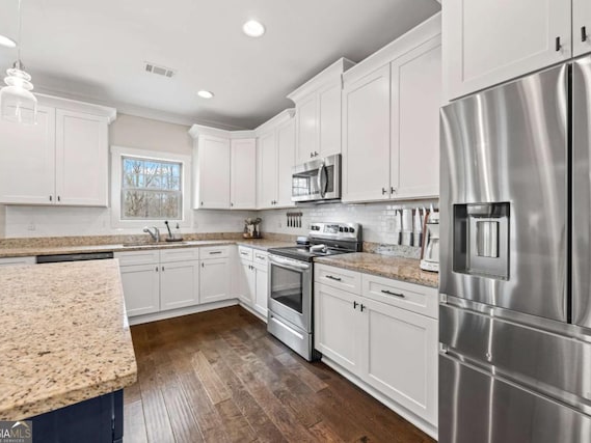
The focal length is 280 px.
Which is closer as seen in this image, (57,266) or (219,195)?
(57,266)

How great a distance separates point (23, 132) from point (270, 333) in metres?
3.32

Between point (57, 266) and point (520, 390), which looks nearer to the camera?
point (520, 390)

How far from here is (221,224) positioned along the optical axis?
14.5 ft

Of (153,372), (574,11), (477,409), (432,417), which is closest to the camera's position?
(574,11)

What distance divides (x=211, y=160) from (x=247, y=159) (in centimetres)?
51

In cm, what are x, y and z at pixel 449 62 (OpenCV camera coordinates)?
(78, -81, 141)

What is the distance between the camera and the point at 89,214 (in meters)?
3.48

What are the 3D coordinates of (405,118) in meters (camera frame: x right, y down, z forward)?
(0.79, -0.74, 2.00)

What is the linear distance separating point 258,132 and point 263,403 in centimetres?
332

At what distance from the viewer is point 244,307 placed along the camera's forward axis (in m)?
3.78

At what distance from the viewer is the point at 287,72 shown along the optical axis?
2.82m

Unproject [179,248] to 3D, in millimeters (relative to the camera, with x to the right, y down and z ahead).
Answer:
(-1439, 333, 3451)

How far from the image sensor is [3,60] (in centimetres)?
263

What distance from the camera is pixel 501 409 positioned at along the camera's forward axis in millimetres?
1178

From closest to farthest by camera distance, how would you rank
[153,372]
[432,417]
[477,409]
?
[477,409], [432,417], [153,372]

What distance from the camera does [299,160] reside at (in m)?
3.10

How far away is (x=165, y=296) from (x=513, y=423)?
332 centimetres

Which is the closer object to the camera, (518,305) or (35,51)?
(518,305)

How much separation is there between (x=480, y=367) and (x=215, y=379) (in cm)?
179

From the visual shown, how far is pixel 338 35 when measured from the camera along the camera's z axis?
2250 millimetres

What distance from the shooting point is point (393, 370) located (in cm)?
173

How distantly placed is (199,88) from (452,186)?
115 inches
